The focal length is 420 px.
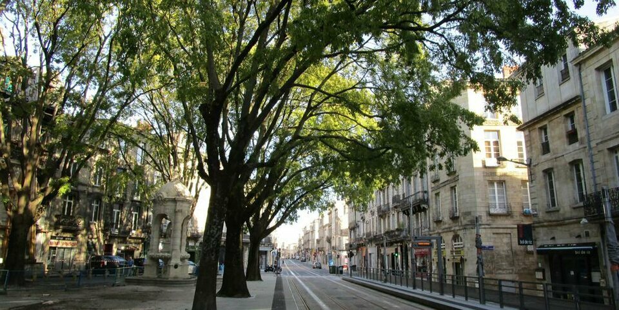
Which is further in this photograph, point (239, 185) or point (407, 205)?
point (407, 205)

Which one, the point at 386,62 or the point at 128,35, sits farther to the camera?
the point at 386,62

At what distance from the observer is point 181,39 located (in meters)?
14.6

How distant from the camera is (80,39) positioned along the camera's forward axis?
18094mm

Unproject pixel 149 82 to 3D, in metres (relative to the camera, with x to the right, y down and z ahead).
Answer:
(-7.34, -3.29, 19.22)

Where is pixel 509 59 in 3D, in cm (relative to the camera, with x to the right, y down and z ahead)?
(462, -219, 968)

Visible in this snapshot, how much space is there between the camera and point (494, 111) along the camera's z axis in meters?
11.1

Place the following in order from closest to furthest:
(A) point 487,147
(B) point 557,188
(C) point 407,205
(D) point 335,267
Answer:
1. (B) point 557,188
2. (A) point 487,147
3. (C) point 407,205
4. (D) point 335,267

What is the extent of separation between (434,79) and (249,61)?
607cm

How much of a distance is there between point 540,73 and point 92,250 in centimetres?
3950

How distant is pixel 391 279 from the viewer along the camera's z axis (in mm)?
27891

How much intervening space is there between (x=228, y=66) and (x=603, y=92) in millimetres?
14875

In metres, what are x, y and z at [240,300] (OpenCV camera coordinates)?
(-2.56, 5.41, 15.62)

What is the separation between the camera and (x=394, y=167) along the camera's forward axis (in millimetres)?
14688

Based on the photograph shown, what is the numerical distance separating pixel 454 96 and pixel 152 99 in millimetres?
16552

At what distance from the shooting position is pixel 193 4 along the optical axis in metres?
10.4

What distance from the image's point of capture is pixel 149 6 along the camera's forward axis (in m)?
10.9

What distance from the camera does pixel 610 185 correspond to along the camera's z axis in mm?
16094

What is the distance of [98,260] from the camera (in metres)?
30.6

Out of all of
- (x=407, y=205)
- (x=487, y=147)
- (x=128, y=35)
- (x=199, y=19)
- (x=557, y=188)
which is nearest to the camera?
(x=128, y=35)

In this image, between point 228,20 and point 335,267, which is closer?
point 228,20

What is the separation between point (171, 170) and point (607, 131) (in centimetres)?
2313

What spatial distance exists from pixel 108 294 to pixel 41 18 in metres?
11.8
